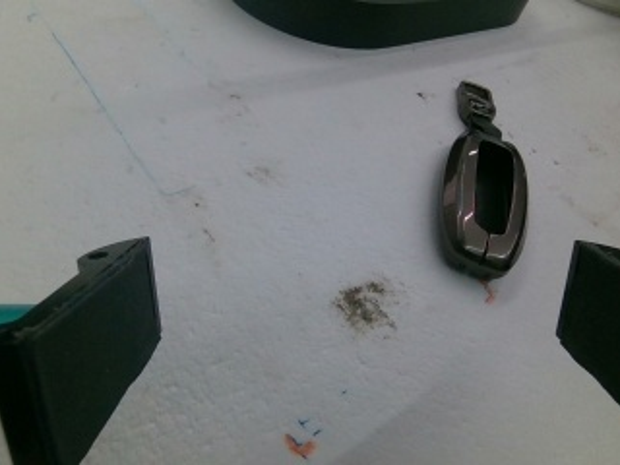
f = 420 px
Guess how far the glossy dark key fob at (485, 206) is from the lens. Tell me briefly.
The range from the camera to the glossy dark key fob at (485, 206) is 0.187 m.

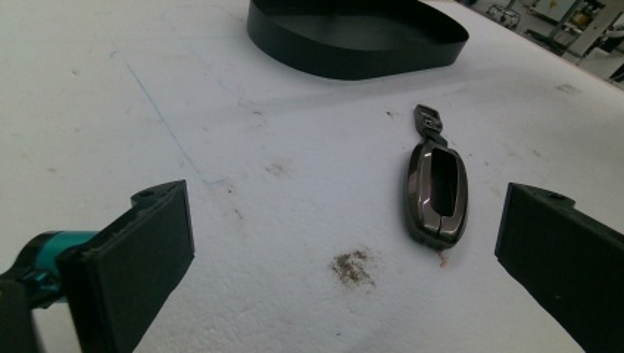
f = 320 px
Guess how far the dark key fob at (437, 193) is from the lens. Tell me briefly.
The range from the camera to the dark key fob at (437, 193) is 0.200 m.

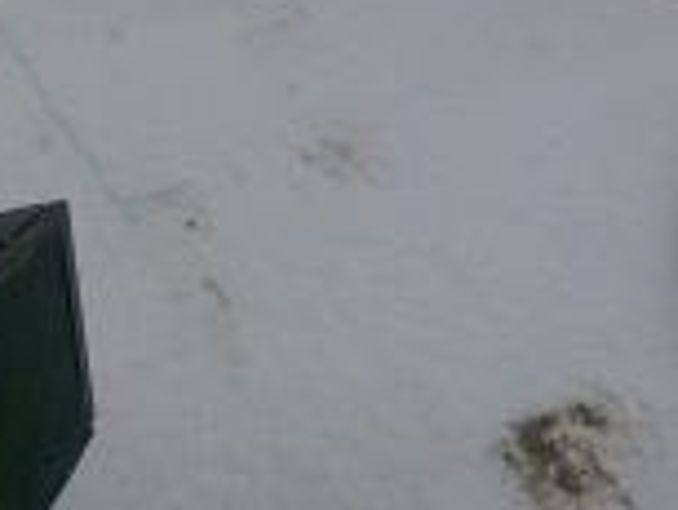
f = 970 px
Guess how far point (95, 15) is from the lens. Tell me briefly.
The range from the camera to point (95, 15) is 0.211 m.

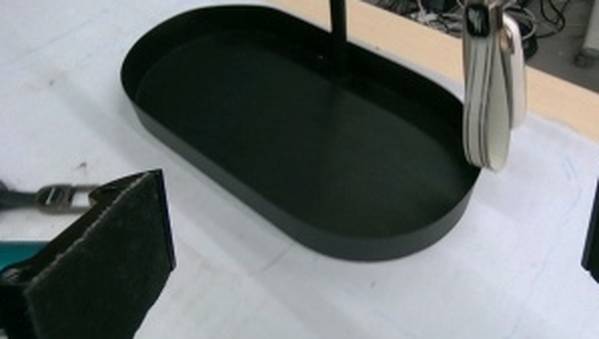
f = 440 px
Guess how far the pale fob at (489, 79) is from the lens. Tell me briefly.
The range from the camera to the pale fob at (489, 79) is 0.229 m.

